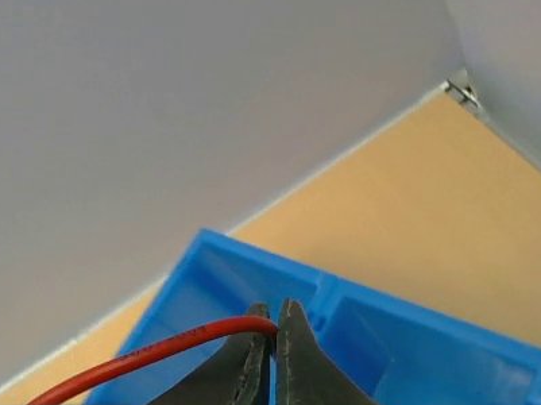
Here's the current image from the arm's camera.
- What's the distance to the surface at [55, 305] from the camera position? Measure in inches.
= 23.8
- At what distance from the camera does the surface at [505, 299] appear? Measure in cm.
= 41.7
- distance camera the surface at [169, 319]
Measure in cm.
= 45.3
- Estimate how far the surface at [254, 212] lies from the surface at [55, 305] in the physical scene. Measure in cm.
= 24.8
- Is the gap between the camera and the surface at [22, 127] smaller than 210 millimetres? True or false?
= false
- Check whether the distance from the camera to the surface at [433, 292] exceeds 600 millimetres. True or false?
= false
